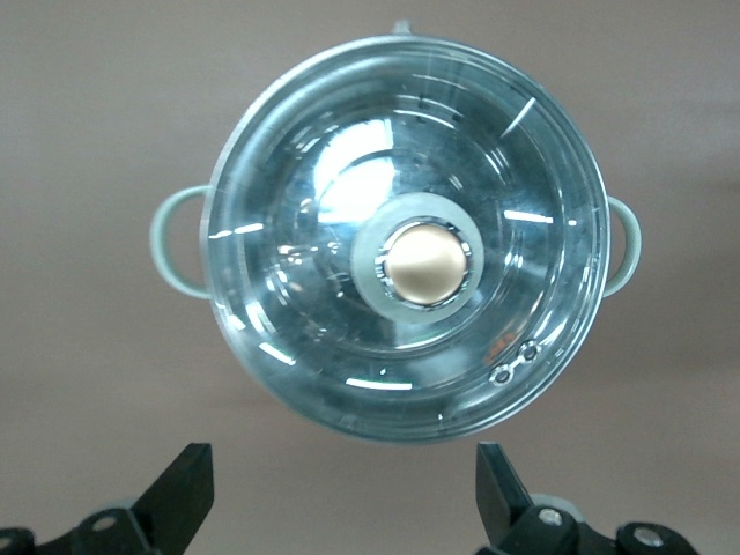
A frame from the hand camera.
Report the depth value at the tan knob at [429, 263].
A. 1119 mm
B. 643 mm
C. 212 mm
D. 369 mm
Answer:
C
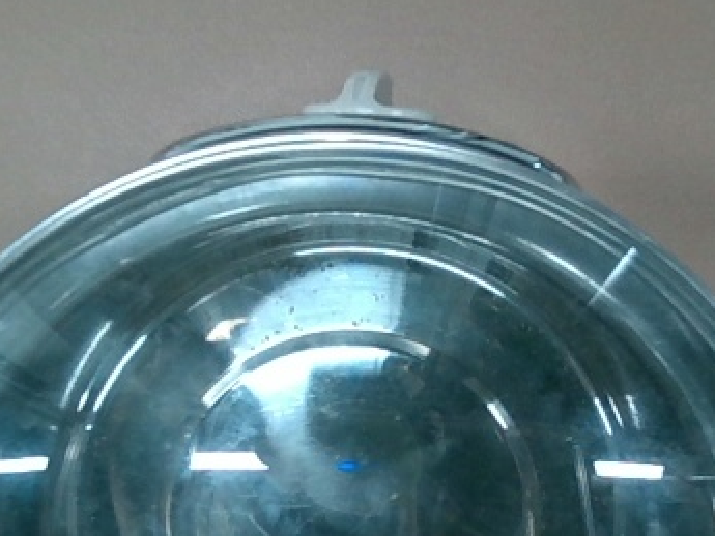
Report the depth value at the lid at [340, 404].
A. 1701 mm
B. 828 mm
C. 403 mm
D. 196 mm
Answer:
D
